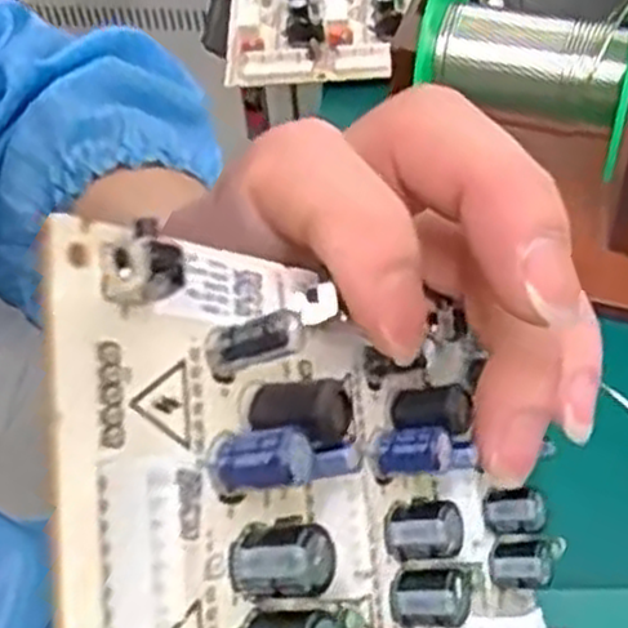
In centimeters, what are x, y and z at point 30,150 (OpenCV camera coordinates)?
(-9.4, -5.4, 32.3)

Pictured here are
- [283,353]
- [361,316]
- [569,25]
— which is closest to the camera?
[283,353]

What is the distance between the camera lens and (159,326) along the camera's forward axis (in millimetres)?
128

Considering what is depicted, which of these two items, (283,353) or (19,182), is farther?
(19,182)

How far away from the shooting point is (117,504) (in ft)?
0.375

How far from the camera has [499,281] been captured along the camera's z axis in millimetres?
152

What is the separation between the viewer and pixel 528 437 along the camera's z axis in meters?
0.176

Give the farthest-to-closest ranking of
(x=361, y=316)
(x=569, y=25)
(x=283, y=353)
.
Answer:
(x=569, y=25), (x=361, y=316), (x=283, y=353)

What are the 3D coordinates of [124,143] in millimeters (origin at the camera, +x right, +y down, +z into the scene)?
(-64, -58, 329)

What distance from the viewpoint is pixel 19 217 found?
0.327 meters

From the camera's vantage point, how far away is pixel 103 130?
1.076ft

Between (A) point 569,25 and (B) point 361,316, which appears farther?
(A) point 569,25

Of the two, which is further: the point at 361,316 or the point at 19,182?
the point at 19,182

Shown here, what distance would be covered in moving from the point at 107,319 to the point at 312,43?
34.6 cm

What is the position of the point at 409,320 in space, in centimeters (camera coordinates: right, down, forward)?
(1.6, 0.1, 15.3)

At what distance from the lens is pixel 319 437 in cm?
13.3

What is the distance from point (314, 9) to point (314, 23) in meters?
0.013

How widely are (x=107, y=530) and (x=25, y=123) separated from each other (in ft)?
0.788

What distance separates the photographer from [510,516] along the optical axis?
19.9 centimetres

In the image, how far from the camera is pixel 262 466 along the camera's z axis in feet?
0.420

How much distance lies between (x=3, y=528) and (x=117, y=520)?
0.382 meters

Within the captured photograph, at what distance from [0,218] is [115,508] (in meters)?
0.240
